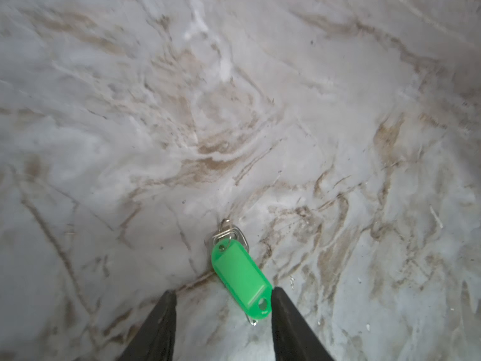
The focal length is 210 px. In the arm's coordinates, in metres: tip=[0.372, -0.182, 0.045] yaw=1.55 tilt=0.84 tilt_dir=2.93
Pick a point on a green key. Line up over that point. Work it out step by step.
Green key: pixel (239, 277)
Where the gripper would land: (207, 295)
Error right in the picture ≈ 0.019 m
Error up in the picture ≈ 0.009 m
Picture right, in the arm's axes = (cos(yaw), sin(yaw)) = (cos(1.55), sin(1.55)) = (0.021, 1.000)
Picture up, in the arm's axes = (-sin(yaw), cos(yaw)) = (-1.000, 0.021)
Move = error right * picture right + error up * picture up = 0.019 * (0.021, 1.000) + 0.009 * (-1.000, 0.021) = (-0.009, 0.019) m
New position = tip + move = (0.372, -0.182) + (-0.009, 0.019) = (0.363, -0.163) m
Length of the move = sqrt((-0.009)^2 + 0.019^2) = 0.021 m
Already lined up (within 0.02 m)? 0.021 >= 0.02, so no
